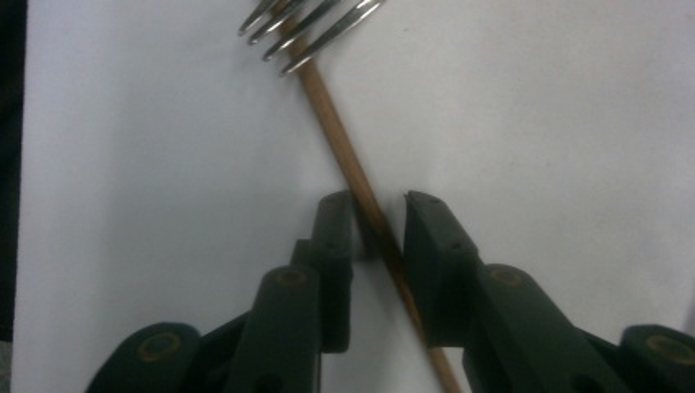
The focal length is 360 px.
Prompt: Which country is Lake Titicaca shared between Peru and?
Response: Lake Titicaca is shared between Peru and Bolivia.

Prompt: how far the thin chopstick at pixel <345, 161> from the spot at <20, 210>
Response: approx. 9.6 centimetres

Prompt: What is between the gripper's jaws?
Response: A thin brown stick

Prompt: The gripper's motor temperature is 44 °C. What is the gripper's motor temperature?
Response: The gripper's motor temperature is 44 °C.

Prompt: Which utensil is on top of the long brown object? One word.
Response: Fork

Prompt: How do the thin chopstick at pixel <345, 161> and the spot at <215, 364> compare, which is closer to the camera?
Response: the spot at <215, 364>

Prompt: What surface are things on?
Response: A plain white surface

